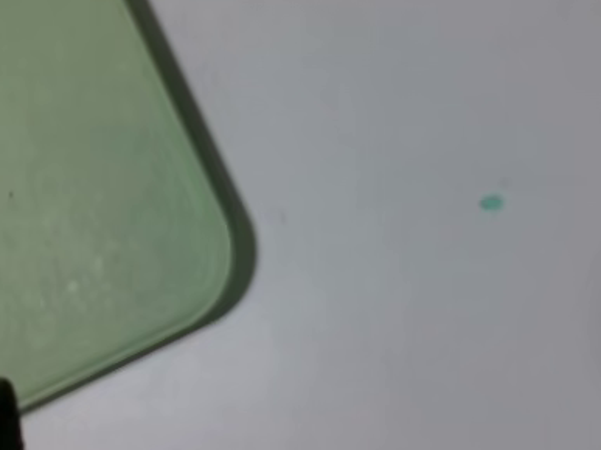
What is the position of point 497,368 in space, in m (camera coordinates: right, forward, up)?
(0.079, 0.376, -0.057)

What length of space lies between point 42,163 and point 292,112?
0.115m

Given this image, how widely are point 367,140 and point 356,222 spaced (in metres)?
0.035

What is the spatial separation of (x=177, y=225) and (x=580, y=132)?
6.76 inches

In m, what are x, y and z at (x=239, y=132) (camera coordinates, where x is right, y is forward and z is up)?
(-0.026, 0.405, 0.040)

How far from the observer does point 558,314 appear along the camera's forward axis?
1.220 ft

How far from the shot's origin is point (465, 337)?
0.380 metres

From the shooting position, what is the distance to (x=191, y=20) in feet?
1.354

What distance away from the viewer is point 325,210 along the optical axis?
0.395 meters

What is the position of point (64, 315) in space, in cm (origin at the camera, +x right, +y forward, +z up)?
(-10.2, 41.7, -3.9)

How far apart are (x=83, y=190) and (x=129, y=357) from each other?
2.98 inches

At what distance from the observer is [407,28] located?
1.282 feet

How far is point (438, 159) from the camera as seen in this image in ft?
1.264

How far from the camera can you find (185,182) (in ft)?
1.339

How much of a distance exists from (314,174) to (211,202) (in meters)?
0.046

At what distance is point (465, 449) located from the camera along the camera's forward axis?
37.7 cm

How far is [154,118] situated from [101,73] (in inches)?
1.27

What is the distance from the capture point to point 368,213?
1.283 ft
